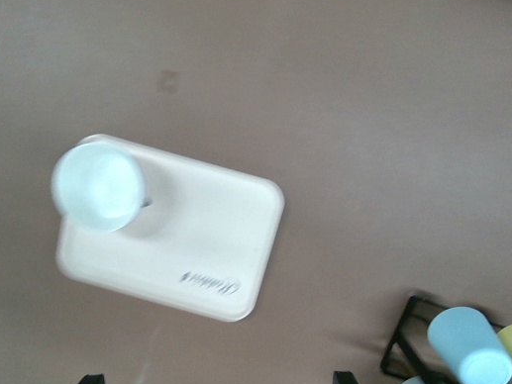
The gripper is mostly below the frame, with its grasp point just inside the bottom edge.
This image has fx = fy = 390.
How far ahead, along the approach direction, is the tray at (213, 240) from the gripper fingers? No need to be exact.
It's 41 centimetres.
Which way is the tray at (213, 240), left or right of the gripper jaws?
I'm going with left.
